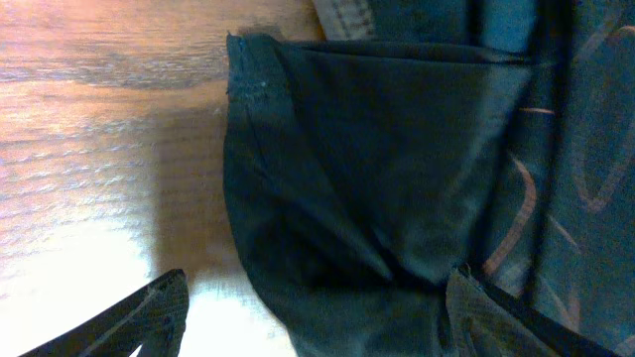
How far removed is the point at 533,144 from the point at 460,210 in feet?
0.109

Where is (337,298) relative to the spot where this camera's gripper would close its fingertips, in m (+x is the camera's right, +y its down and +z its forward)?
(0.008, 0.004, 0.007)

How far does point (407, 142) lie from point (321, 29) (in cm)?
4.8

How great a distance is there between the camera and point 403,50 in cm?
9.7

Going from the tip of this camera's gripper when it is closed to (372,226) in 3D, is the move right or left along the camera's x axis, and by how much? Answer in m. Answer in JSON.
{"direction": "right", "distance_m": 0.019}

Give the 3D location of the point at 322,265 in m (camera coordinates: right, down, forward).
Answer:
(0.003, 0.028, 0.104)

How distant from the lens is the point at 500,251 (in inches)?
4.14

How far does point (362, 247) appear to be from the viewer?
103mm

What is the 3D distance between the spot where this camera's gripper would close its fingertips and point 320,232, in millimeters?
19

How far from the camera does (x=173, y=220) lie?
103 mm

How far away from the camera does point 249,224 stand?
4.05 inches

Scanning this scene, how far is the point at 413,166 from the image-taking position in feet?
0.332

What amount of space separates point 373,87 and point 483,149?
4.1 cm

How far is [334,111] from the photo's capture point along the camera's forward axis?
0.101 metres

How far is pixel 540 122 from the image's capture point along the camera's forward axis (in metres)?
0.104

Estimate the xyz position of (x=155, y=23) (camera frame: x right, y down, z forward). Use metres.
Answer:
(-0.049, -0.047, 0.098)

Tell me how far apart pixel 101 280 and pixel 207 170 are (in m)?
0.047

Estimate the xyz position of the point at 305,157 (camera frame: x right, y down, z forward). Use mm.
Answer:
(-3, -6, 102)

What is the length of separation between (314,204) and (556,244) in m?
0.081

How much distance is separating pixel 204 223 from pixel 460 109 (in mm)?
89

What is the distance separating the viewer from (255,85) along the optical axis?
0.100 metres
